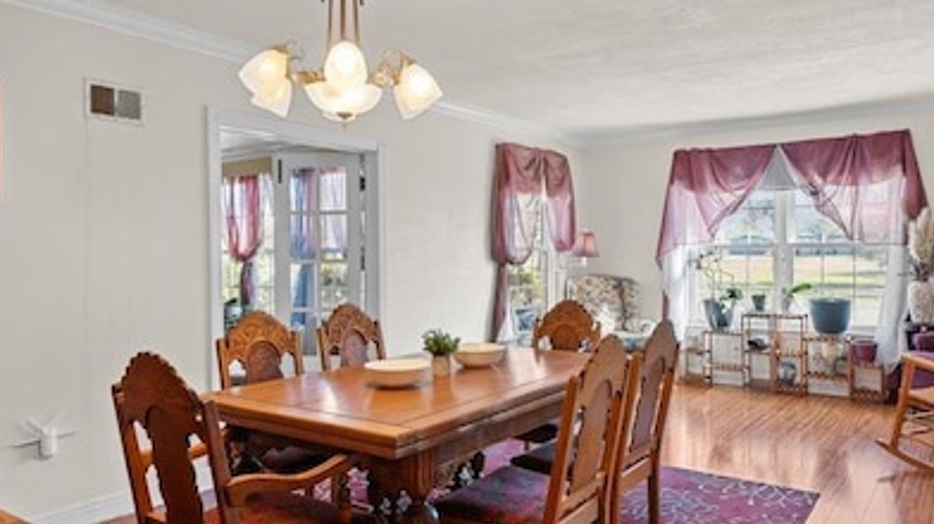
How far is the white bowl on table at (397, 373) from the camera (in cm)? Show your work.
Endpoints: (365, 376), (431, 372)
Actual size ≈ 23.3 cm
Size in pixels = √((431 - 365)² + (376 - 372)²) = 66 px
Focal length ≈ 730 px
Distance = focal length × actual size / size in pixels = 730 × 23.3 / 66 = 257.7 cm
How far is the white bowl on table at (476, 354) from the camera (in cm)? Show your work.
Endpoints: (453, 355), (505, 355)
Actual size ≈ 21.2 cm
Size in pixels = 505 - 453 = 52 px
Distance = focal length × actual size / size in pixels = 730 × 21.2 / 52 = 297.6 cm
